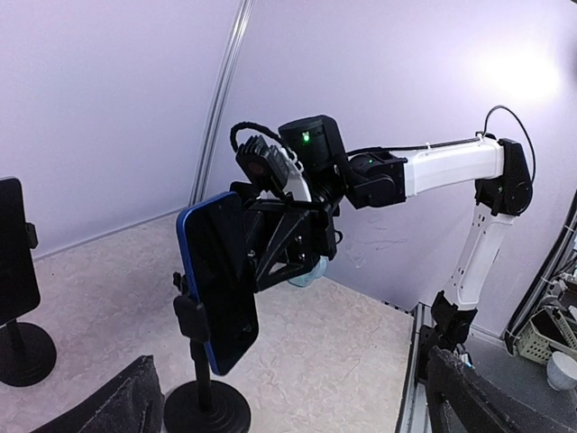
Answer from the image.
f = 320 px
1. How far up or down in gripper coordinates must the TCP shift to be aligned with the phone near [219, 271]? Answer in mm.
Down by 50 millimeters.
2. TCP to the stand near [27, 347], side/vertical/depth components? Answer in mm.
Left by 366 millimeters / down by 213 millimeters / forward by 139 millimeters.
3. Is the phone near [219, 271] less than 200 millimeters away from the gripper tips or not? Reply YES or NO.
YES.
